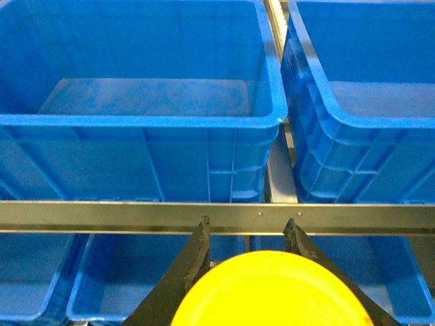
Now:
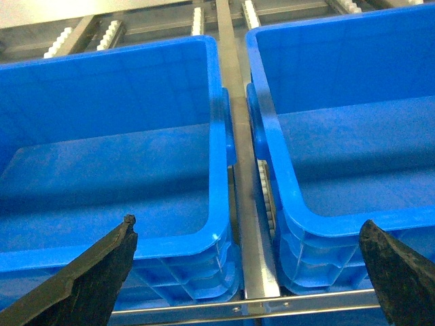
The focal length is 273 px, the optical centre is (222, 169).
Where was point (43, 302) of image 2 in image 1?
on the gripper
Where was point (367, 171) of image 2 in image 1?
hidden
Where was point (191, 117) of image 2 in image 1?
[223, 72]
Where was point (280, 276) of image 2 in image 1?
[298, 190]
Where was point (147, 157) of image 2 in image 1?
[182, 100]
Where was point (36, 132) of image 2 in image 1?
[81, 65]
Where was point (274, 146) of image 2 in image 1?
[316, 76]
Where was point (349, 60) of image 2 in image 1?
[365, 40]
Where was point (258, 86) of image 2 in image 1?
[302, 37]
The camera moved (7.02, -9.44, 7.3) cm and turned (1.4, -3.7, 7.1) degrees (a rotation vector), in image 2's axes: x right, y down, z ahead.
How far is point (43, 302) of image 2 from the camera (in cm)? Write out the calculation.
Same point in image 1: it moves with the camera, so can't triangulate
Depth: about 6.2 cm
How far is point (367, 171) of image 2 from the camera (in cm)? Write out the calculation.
Same point in image 1: hidden, so can't triangulate
Depth: about 40.5 cm
